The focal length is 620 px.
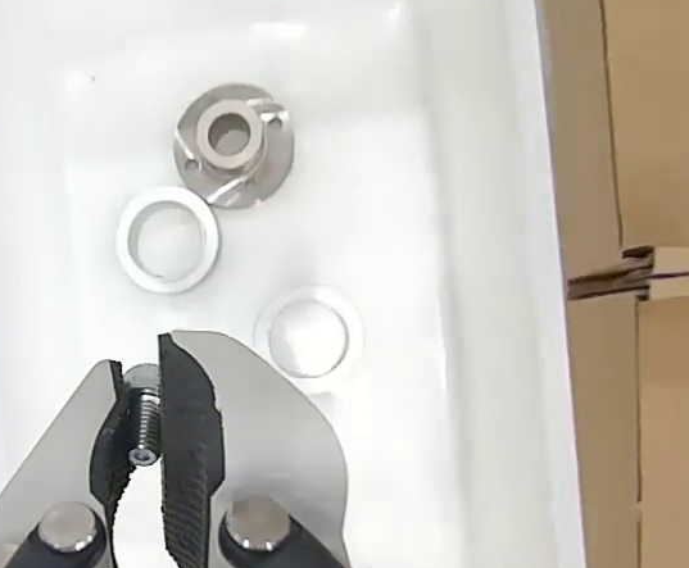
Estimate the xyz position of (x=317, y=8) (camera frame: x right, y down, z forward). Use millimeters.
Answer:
(-15, -126, 305)

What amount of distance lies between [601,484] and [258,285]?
0.17 metres

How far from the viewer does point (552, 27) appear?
0.946 ft

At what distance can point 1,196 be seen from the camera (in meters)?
0.29

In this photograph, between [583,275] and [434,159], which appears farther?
[434,159]

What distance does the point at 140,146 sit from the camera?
29.6 cm

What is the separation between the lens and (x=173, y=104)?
0.978ft

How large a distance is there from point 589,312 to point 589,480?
67 mm

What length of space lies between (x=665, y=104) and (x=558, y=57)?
0.06 m

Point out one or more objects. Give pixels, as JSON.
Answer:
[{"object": "small bolt", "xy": [141, 421]}]

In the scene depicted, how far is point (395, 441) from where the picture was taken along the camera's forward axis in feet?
0.96

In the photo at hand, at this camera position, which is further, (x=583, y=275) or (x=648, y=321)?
(x=648, y=321)

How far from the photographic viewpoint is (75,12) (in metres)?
0.30

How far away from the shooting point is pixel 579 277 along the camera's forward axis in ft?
0.90

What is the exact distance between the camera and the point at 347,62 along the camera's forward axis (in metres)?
0.30

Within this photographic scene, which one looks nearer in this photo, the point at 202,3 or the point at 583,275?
the point at 583,275

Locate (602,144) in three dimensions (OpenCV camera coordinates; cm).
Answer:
(8.6, -4.7, 24.4)

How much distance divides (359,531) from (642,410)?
13.7cm
